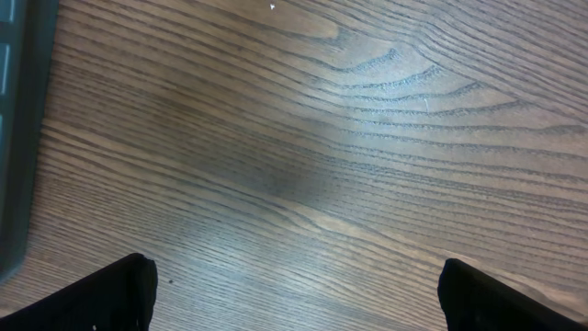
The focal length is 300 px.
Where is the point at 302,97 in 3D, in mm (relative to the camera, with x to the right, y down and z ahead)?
(5, -46, 200)

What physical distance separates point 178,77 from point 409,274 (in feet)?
0.735

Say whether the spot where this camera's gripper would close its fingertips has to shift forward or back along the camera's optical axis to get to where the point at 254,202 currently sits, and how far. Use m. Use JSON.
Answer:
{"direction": "forward", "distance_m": 0.123}

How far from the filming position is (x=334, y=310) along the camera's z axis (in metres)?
0.243

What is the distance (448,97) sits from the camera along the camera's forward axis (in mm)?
201

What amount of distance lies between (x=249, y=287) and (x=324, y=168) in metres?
0.113

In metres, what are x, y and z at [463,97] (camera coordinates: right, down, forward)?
(0.114, -0.047, 0.201)

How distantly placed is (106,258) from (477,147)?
28.9 cm

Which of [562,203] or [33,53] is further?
[562,203]

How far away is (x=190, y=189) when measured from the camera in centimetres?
21.5

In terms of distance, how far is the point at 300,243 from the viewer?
227 mm

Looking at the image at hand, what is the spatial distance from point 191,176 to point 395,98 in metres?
0.151

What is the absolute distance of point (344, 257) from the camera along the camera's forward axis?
0.758ft

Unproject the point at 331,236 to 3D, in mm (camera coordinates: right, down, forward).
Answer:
(27, 53, 226)

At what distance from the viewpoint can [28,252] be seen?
227 mm

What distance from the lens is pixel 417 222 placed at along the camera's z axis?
0.224 meters

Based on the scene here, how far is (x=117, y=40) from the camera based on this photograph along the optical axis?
0.190 m

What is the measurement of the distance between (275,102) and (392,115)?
0.264 feet

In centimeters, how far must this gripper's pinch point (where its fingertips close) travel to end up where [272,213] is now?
12.7

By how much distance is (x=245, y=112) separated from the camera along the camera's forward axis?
0.663 feet

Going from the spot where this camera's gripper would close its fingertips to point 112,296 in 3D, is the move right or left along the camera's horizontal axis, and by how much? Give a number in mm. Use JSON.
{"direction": "left", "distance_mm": 46}

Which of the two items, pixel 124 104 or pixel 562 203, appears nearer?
pixel 124 104

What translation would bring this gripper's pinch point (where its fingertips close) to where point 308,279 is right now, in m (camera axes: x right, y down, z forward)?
(0.011, 0.055, 0.140)

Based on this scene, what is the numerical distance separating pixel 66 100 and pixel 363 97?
20.0cm

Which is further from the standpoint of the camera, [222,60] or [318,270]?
[318,270]
